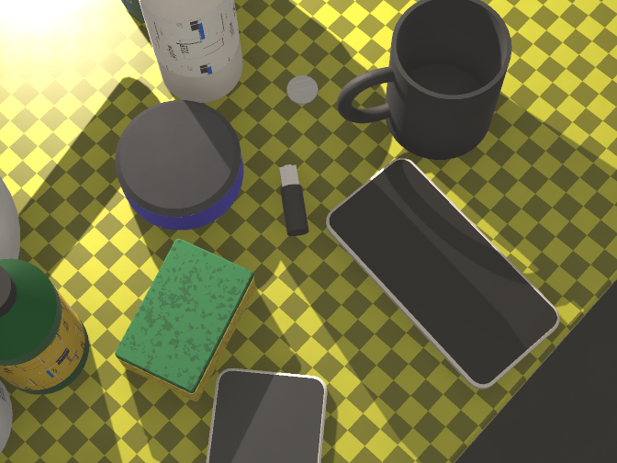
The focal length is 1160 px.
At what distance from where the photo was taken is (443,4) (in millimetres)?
747

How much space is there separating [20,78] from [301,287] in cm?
25.8

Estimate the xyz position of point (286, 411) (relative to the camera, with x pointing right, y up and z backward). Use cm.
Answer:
(-1.4, -11.4, -73.9)

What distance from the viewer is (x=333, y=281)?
0.776 meters

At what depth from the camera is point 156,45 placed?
76.3 centimetres

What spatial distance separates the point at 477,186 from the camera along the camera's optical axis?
0.797 m

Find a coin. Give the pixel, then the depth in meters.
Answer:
[302, 89], 0.822 meters

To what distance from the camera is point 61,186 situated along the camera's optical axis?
803mm

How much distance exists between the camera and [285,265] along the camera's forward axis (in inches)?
30.72

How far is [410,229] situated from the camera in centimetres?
77.9

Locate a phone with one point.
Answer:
(443, 273)

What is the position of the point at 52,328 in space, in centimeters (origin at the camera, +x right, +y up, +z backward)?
(-14.9, -5.6, -67.1)

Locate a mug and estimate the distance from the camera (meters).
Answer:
(440, 64), 0.824 meters

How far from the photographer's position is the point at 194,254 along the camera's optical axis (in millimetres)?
749

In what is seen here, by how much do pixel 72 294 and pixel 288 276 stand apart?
14.6 cm

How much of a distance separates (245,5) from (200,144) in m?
0.134
